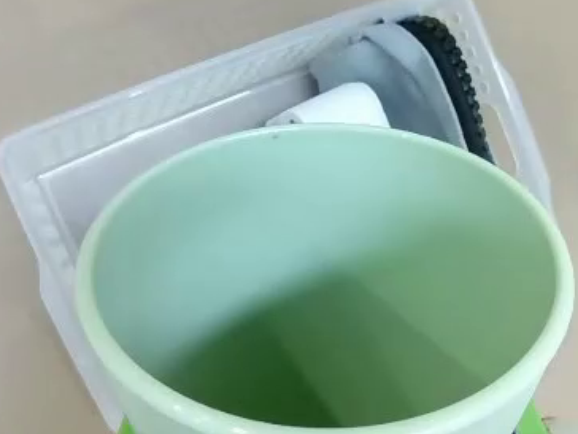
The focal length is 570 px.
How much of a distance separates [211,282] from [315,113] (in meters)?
0.202

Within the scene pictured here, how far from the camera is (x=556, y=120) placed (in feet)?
1.542

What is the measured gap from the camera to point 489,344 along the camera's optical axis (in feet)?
0.375

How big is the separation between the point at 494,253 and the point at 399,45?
0.237 m

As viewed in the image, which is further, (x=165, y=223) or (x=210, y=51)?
(x=210, y=51)

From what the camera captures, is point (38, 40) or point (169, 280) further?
point (38, 40)

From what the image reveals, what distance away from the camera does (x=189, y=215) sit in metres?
0.119

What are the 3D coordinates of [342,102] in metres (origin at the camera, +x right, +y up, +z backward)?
(0.030, 0.065, -0.318)

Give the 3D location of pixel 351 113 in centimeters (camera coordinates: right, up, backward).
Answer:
(3.5, 5.8, -31.8)

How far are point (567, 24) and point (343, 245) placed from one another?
481 millimetres

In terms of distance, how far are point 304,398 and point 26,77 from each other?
27.5cm

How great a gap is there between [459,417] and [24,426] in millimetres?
316

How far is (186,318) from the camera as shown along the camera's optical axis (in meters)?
0.127

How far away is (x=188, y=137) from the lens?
345 mm

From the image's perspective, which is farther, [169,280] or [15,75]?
[15,75]

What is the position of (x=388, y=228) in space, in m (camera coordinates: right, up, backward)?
(0.023, -0.003, -0.129)

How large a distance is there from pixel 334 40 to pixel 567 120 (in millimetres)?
267

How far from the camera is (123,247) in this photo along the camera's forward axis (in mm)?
104

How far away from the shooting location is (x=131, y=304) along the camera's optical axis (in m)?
0.107

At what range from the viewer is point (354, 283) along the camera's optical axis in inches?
5.48

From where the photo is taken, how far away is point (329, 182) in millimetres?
128

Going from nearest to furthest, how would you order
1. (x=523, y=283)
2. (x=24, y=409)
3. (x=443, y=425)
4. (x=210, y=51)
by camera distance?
(x=443, y=425) < (x=523, y=283) < (x=24, y=409) < (x=210, y=51)

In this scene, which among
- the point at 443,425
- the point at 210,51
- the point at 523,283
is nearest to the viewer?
the point at 443,425
